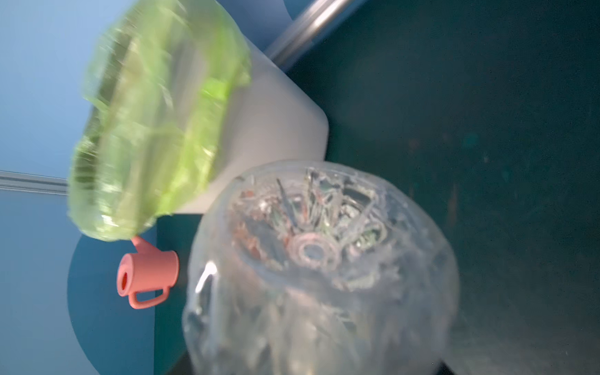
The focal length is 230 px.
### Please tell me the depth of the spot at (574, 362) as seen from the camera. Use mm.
234 mm

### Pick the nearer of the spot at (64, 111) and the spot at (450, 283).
the spot at (450, 283)

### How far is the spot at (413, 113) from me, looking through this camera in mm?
346 mm

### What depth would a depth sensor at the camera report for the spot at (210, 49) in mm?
200 mm

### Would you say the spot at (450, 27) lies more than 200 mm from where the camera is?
yes

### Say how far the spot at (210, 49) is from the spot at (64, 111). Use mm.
500 mm

